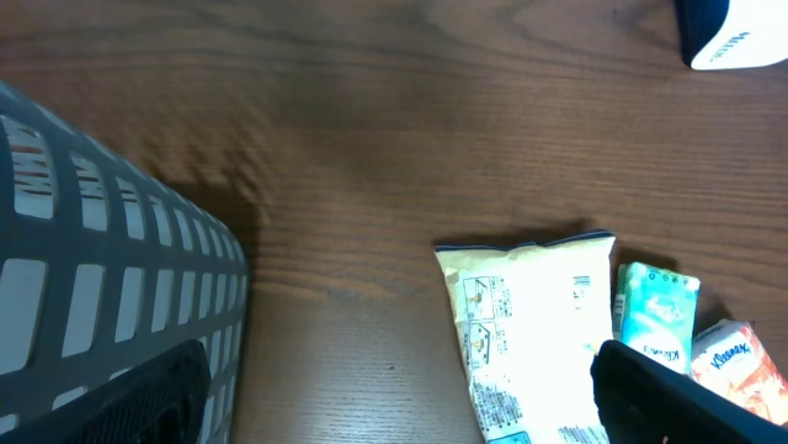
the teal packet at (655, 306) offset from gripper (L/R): right: 192 millimeters
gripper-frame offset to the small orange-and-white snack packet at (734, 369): right: 248 millimeters; down: 152 millimeters; forward: 143 millimeters
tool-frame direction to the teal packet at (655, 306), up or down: down
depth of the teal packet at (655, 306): 294 millimeters
